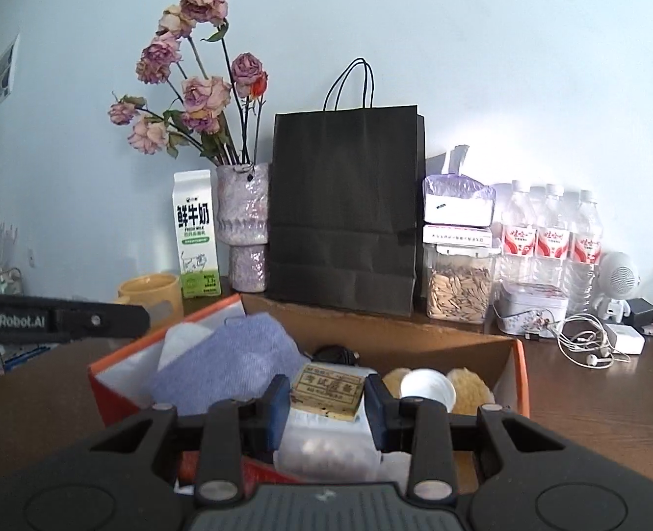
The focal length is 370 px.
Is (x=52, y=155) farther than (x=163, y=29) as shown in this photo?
Yes

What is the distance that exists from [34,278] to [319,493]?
183.1 centimetres

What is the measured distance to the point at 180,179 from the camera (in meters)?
0.627

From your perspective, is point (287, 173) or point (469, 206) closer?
point (469, 206)

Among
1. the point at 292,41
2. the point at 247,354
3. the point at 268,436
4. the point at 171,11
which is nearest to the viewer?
the point at 268,436

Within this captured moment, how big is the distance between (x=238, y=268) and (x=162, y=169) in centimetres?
39.0

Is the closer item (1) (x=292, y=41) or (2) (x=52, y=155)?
(1) (x=292, y=41)

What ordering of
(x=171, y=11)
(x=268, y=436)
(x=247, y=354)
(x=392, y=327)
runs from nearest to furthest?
(x=268, y=436) < (x=247, y=354) < (x=392, y=327) < (x=171, y=11)

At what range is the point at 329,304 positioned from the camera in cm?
61.4

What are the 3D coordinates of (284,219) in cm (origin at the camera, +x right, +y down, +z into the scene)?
(-7.2, -7.9, 62.5)

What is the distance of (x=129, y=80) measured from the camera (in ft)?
2.730

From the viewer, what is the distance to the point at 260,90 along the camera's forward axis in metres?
0.468

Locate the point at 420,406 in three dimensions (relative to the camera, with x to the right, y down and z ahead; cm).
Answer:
(2.6, 3.8, 9.2)

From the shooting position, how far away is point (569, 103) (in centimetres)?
48.8

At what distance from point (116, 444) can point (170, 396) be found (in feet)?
0.654

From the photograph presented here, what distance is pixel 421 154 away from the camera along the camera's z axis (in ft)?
1.735

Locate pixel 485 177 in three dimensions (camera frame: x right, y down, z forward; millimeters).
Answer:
(273, -157, 579)

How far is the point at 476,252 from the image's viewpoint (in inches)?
19.30

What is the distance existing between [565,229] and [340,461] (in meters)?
0.535

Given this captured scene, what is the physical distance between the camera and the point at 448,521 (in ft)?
0.144

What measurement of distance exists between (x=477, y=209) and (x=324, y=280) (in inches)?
10.81

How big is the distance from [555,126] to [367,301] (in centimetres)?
45.6

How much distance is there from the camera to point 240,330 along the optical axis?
0.316m
